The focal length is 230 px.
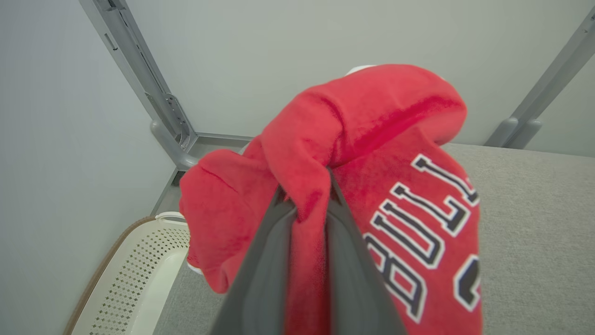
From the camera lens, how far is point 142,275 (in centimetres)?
52.2

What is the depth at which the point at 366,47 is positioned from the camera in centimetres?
49.8

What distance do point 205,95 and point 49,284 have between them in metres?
0.538

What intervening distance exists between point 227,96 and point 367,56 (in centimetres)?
39.8

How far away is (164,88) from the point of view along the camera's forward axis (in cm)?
67.2

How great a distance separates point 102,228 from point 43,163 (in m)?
0.179

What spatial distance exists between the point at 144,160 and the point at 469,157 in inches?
27.27

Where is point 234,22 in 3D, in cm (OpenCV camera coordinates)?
(-14.2, -31.0, 50.7)

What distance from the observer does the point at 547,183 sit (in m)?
0.297

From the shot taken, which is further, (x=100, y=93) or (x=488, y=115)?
(x=488, y=115)

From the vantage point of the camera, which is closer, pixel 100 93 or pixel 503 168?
pixel 503 168

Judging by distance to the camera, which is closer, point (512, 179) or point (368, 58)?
point (512, 179)

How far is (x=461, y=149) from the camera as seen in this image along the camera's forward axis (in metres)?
0.355

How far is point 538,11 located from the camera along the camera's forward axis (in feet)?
1.268

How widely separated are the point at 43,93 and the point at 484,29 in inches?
31.19

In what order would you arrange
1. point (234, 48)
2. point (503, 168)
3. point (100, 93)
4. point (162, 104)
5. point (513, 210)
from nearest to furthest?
point (513, 210) → point (503, 168) → point (100, 93) → point (234, 48) → point (162, 104)

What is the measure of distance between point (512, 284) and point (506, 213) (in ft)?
0.289

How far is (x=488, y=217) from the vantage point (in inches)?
10.33

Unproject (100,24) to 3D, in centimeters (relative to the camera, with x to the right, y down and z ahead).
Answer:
(-38.4, -26.4, 42.4)

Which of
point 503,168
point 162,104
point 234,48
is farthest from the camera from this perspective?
point 162,104

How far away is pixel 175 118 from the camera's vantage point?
746mm

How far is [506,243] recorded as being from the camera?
24.0cm

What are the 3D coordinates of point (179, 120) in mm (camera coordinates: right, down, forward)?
(-394, -131, 759)
